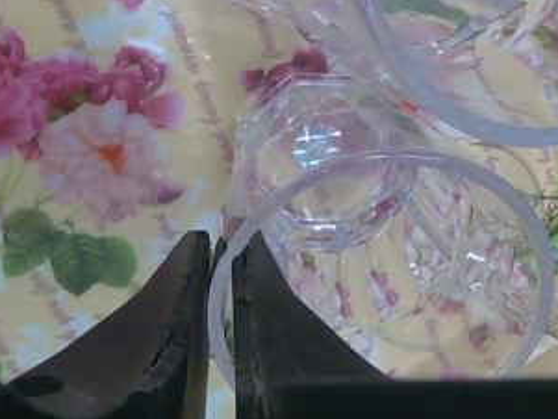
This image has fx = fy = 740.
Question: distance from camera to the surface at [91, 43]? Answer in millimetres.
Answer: Close to 170 millimetres.

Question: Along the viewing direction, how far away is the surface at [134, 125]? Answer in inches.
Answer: Around 7.2 inches.

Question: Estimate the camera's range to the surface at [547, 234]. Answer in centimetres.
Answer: Maybe 25.6 centimetres.

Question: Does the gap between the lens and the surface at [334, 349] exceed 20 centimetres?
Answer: no

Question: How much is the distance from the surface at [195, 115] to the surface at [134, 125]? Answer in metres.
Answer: Around 0.016 metres.

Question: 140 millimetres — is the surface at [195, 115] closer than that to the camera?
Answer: no

